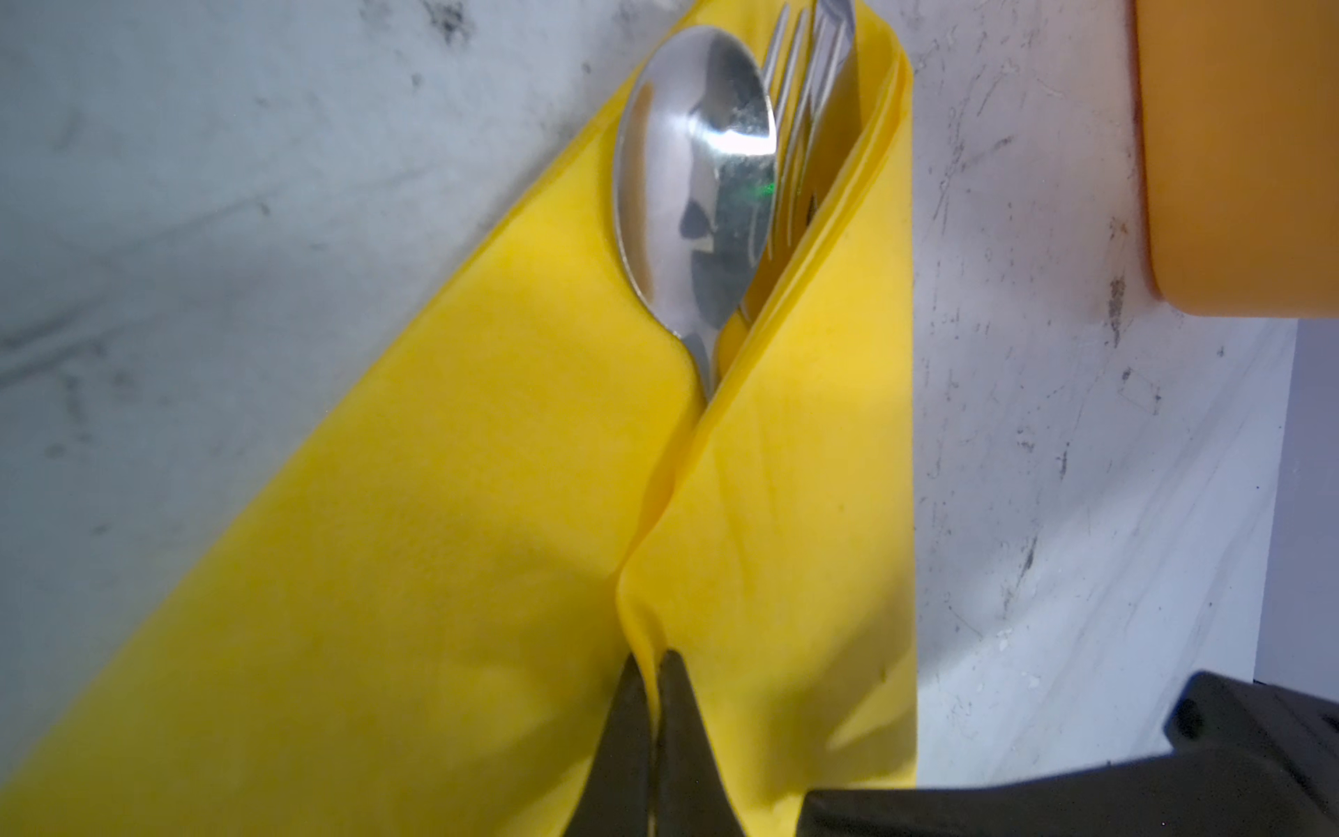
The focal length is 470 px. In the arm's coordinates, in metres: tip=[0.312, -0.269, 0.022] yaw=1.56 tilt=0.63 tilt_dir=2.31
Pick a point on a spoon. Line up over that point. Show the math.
Spoon: at (694, 149)
Where the gripper would land: (645, 675)
Gap right in the image ≈ 0.002 m
Gap up in the image ≈ 0.093 m
Image right, in the arm's axes = (cos(yaw), sin(yaw)) = (cos(1.56), sin(1.56)) = (0.011, 1.000)
Image up, in the arm's axes = (-sin(yaw), cos(yaw)) = (-1.000, 0.011)
Move = gap right * image right + gap up * image up = 0.002 * (0.011, 1.000) + 0.093 * (-1.000, 0.011) = (-0.093, 0.003) m
Target = tip + move = (0.312, -0.269) + (-0.093, 0.003) = (0.219, -0.266) m
Distance to move = sqrt((-0.093)^2 + 0.003^2) = 0.093 m
Lined up already (within 0.02 m)? 0.093 >= 0.02, so no
